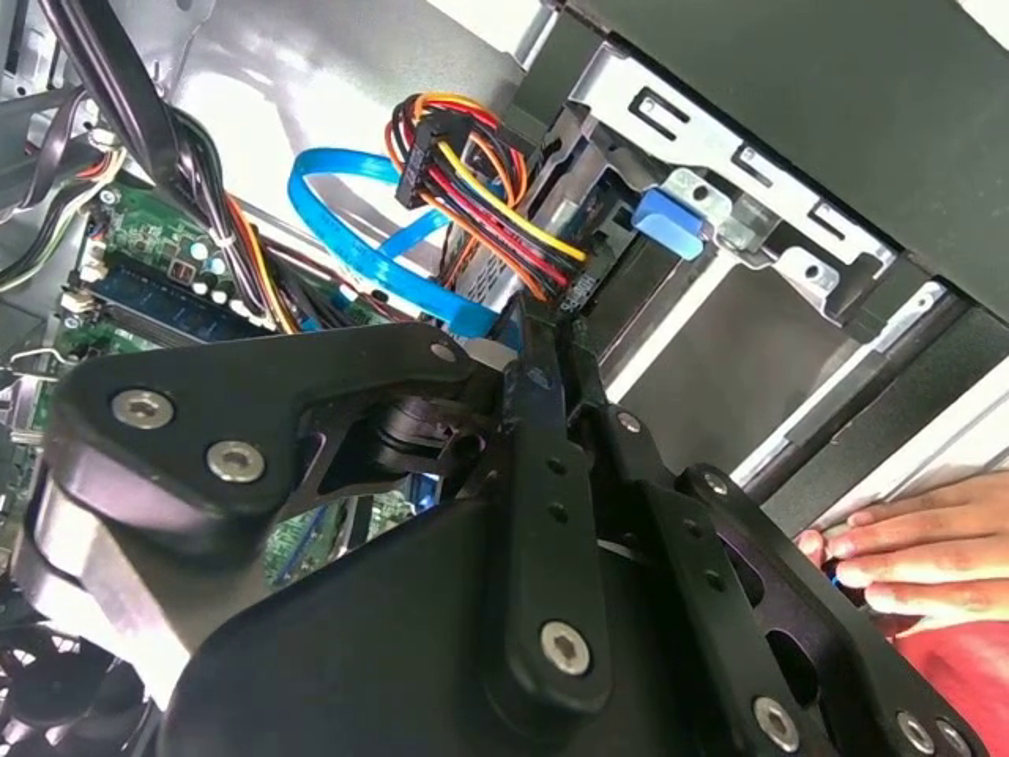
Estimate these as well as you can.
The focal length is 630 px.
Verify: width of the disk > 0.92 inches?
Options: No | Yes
No
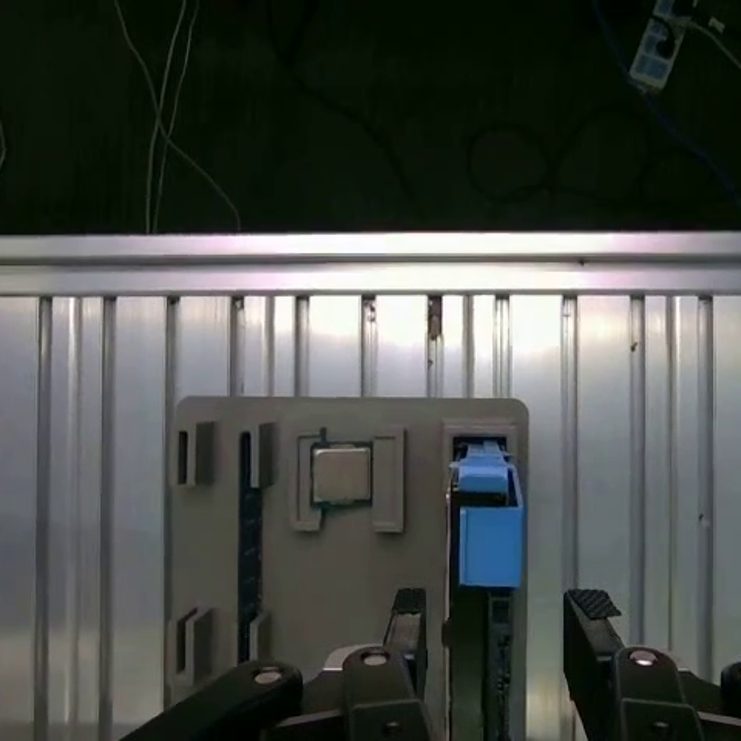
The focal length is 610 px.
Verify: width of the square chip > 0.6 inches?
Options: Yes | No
Yes
